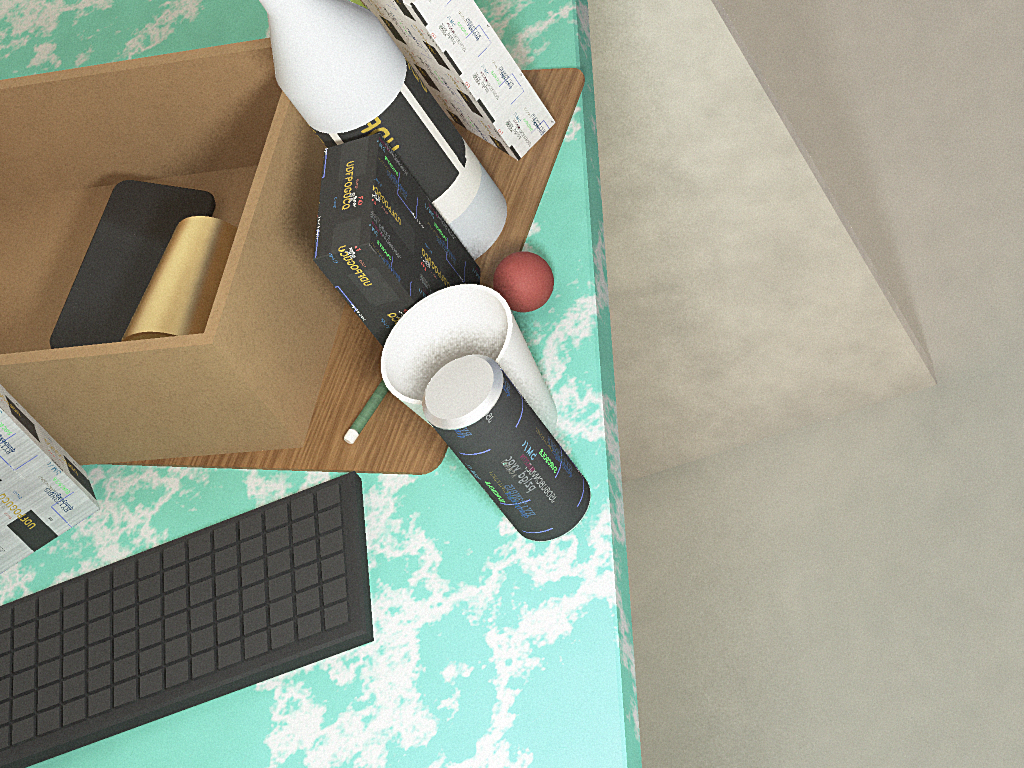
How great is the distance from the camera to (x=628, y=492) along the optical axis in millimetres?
2991

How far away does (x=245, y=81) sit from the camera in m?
2.099

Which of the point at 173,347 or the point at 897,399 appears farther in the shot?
the point at 897,399

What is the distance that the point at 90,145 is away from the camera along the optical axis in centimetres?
220.4

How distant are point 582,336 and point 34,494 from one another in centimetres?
38.7

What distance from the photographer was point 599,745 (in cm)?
175.4

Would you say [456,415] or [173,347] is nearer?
[456,415]

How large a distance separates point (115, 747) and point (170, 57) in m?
0.493

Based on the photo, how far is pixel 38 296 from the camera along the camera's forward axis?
220.4cm

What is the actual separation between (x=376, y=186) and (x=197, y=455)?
259 mm

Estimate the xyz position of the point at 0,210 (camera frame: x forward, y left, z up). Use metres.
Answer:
(2.282, 0.386, 0.131)

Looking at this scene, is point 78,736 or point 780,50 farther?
point 780,50

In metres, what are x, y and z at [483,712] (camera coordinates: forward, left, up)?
(1.806, 0.017, -0.196)

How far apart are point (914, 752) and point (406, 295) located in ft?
3.146

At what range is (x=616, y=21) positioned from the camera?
251.3cm

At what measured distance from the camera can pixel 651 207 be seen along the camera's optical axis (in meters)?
2.691

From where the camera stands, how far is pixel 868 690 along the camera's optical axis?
273.0 centimetres
